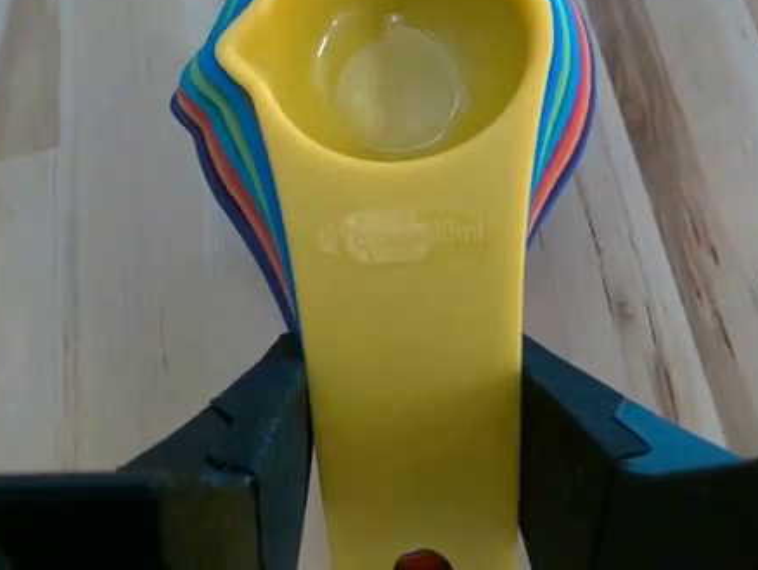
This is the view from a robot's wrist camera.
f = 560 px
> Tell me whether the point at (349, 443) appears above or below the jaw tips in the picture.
below
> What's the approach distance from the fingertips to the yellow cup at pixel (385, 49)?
2.2 cm
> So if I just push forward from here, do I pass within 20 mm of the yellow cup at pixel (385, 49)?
nope
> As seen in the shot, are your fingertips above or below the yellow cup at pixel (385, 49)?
below
